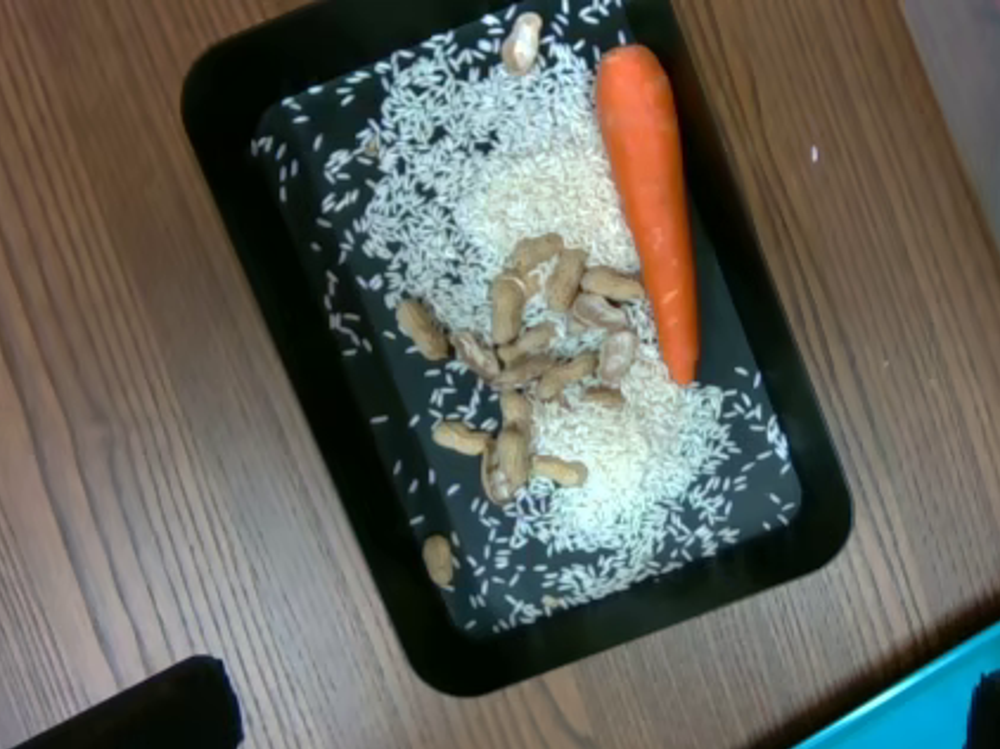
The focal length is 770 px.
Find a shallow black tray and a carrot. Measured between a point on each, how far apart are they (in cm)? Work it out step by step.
Shallow black tray: pixel (330, 36), depth ≈ 31.3 cm
Carrot: pixel (636, 105), depth ≈ 29.6 cm
Gap in the image plane ≈ 13.0 cm
Depth gap = 31.3 - 29.6 = 1.7 cm
Straight-line distance = sqrt(gap in the image plane^2 + depth gap^2) = sqrt(13.0^2 + 1.7^2) = 13.1 cm
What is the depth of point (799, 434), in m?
0.326
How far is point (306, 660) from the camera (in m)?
0.348
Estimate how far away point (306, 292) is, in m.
0.330
